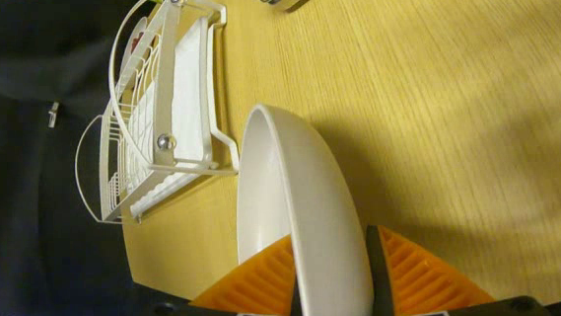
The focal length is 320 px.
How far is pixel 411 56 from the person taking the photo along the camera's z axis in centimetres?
17.4

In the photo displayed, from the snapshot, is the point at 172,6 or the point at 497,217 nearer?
the point at 497,217

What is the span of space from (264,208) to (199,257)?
0.199 metres

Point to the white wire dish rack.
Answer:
[161, 110]

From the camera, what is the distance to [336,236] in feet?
0.326

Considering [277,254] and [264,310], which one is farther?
[277,254]

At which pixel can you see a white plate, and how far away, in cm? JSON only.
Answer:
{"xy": [299, 210], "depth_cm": 10.3}

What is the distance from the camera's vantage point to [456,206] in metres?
0.150

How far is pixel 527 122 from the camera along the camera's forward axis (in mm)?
119

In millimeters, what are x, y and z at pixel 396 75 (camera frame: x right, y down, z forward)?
(71, -57, 182)

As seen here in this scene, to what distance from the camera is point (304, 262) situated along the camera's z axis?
0.092m

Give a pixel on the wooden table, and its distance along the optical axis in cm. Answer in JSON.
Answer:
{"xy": [516, 32], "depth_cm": 12.1}

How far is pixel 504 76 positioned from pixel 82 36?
3.841ft

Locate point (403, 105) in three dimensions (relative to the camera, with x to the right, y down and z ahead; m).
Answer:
(0.072, -0.035, 0.178)

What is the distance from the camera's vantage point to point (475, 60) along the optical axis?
141mm

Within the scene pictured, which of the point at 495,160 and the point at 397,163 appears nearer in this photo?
the point at 495,160

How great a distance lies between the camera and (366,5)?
0.672 ft

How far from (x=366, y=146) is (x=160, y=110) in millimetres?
187

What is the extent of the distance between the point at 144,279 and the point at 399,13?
74.6 centimetres

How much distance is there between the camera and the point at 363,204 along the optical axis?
0.201 meters
